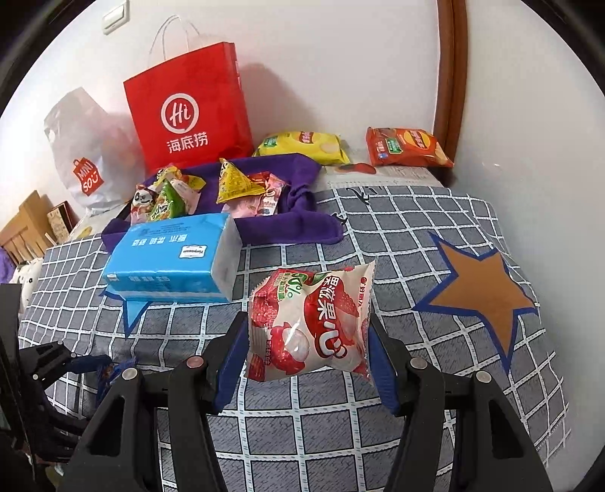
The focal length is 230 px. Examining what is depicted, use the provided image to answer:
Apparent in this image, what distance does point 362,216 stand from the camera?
12.11 inches

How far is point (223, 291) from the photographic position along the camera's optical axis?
21.1 cm

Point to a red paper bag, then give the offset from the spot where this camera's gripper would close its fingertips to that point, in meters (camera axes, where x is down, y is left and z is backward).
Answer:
(189, 110), offset (-0.308, 0.219, -0.197)

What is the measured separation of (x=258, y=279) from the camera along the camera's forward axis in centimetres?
24.7

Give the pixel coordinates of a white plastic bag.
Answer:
[83, 151]

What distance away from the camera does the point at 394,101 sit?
43.7 cm

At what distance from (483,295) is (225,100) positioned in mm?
481

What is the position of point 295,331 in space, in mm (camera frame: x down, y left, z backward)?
(33, 5, -100)

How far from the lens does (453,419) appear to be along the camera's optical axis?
0.128m

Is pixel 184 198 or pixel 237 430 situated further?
pixel 184 198

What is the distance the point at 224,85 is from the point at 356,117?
1.017 feet

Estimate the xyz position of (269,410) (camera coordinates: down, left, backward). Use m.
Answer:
(0.117, 0.029, -0.149)

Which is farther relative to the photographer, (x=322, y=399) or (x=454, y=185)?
(x=454, y=185)

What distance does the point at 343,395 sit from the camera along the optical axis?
15.6 cm

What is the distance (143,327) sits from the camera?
20.4 centimetres

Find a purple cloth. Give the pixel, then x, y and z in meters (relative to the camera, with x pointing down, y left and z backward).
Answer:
[303,227], at (-0.035, 0.005, -0.272)

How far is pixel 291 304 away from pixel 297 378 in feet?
0.333

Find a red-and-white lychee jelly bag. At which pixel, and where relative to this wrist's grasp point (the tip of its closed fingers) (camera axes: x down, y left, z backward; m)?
(310, 322), offset (-0.008, 0.000, 0.029)

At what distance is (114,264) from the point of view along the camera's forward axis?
196 millimetres

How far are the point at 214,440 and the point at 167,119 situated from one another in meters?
0.498

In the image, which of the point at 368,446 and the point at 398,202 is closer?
the point at 368,446
